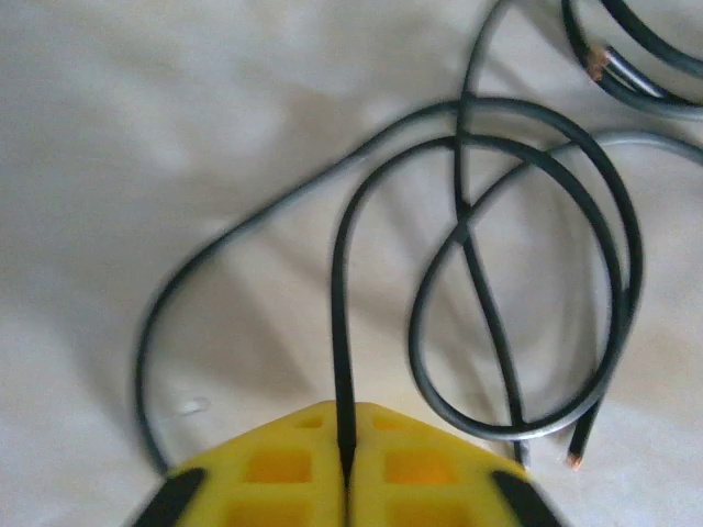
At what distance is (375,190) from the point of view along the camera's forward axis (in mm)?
99

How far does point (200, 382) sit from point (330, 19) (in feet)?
0.289

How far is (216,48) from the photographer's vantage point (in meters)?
0.097

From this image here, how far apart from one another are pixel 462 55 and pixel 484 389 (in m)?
0.078

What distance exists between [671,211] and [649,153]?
0.60 inches

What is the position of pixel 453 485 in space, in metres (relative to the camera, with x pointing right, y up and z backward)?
(0.015, -0.031, -0.061)

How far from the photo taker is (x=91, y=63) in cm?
9.5

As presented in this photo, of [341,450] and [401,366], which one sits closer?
[341,450]

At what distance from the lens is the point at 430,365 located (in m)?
0.100

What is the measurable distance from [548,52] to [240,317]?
9.6 centimetres

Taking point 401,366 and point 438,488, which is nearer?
point 438,488

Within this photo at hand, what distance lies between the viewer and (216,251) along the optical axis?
0.097 m

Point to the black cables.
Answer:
[461,214]

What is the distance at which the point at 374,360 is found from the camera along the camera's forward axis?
0.100 m

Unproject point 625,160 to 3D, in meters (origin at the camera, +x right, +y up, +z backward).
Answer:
(0.068, 0.026, -0.103)

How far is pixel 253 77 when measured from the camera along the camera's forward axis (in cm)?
9.8

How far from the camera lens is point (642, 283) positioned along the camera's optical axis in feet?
0.331
